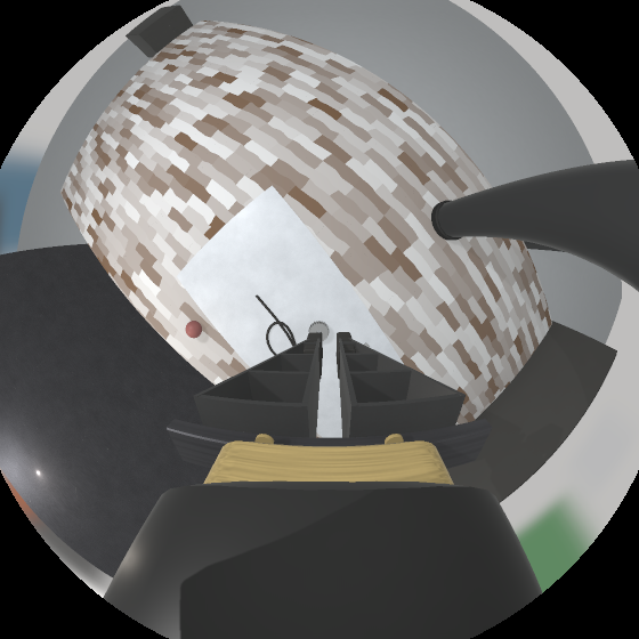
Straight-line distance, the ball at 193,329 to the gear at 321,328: 27.9cm.
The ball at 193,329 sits 42.4cm from the camera.
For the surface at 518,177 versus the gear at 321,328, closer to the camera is the gear at 321,328.
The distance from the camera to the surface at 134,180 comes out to 34.8cm.
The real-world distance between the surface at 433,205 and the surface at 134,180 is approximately 74.7cm.
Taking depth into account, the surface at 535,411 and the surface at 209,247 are 97.3cm apart.
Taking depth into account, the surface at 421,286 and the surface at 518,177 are 181.1cm apart.
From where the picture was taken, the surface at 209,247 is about 40.9cm away.
